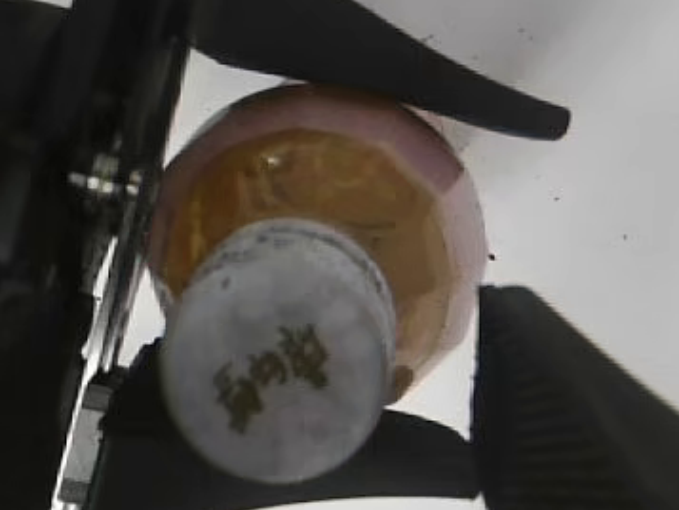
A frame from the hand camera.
(1) the small round silvery-white ribbed cap how wide
Report lengths in mm. Just the number.
Solution: 28
